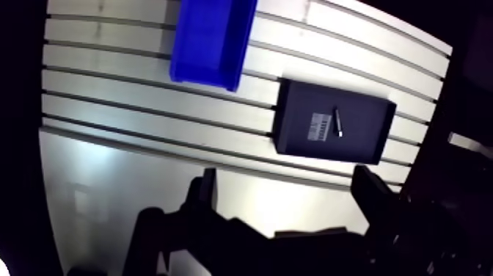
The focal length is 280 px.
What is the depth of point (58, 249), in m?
0.612
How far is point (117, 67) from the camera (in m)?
0.450
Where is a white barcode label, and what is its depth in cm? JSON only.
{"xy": [320, 119], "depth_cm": 48.4}
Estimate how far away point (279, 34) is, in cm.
43.5
